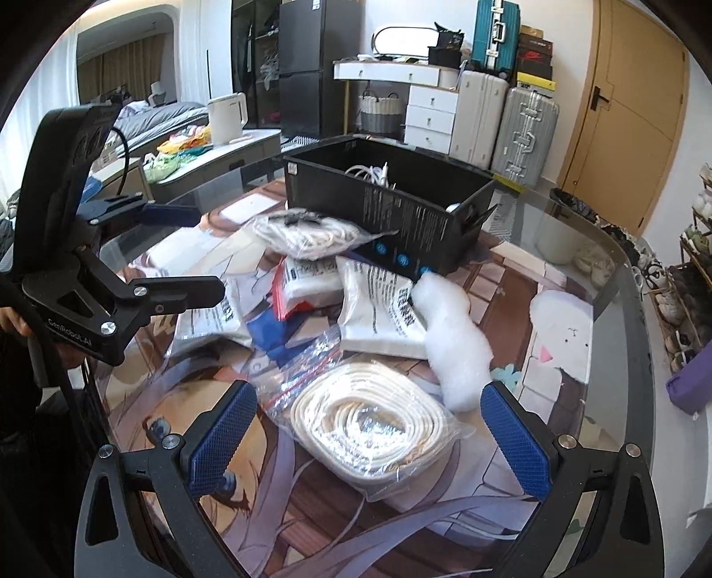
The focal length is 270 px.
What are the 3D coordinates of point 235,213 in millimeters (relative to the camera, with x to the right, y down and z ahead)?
(-163, -115, 289)

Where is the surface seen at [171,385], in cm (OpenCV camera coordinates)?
(-13.5, 5.3, 14.5)

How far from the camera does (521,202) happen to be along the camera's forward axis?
0.440 metres

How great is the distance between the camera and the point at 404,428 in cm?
12.3

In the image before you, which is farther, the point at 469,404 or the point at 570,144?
the point at 570,144

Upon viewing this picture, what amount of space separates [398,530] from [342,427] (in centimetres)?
6.5

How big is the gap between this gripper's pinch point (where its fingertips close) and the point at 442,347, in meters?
0.051

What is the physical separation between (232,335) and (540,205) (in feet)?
1.826

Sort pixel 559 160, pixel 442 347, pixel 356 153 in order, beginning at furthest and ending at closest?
pixel 559 160, pixel 356 153, pixel 442 347

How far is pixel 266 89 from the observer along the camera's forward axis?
187.9cm

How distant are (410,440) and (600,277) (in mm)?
381

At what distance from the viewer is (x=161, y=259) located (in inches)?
9.03

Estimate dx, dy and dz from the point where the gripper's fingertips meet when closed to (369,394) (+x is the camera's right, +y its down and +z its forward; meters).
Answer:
(-0.001, 0.009, 0.009)

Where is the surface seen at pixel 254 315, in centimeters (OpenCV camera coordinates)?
(-8.6, 0.6, 19.1)

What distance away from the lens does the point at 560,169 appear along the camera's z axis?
157.8 centimetres

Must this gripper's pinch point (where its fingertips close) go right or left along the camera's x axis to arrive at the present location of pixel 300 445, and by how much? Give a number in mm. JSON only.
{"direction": "left", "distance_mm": 39}

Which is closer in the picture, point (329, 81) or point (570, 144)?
point (570, 144)

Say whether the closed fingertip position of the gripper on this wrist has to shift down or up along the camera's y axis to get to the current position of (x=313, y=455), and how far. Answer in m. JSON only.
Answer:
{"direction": "down", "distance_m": 0.038}

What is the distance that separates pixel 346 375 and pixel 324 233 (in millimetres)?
98

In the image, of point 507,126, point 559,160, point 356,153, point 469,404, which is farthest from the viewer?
point 559,160

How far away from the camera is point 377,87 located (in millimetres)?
1788

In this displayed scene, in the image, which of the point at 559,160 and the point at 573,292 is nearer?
the point at 573,292

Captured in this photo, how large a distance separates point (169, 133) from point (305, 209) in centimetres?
176.9

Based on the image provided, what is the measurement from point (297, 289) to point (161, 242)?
221 mm

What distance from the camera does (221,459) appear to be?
7.0cm

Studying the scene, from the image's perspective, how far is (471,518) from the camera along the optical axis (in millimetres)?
108

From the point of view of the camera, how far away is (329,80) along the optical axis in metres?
1.602
